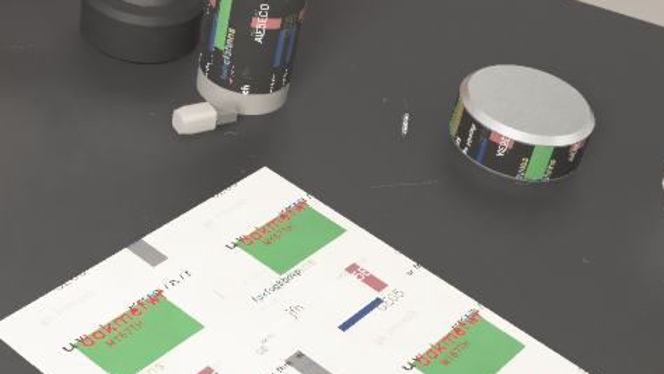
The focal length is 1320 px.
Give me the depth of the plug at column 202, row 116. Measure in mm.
About 782 millimetres.
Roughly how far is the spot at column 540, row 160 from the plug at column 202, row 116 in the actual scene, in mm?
About 203 millimetres.
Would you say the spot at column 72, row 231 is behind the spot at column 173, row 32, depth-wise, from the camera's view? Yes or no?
No.
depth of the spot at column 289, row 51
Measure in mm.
About 802 millimetres.
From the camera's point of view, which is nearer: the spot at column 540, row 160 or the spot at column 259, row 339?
The spot at column 259, row 339.
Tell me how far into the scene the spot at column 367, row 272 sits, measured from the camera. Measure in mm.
About 718 millimetres.
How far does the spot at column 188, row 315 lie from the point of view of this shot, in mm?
About 663 millimetres.
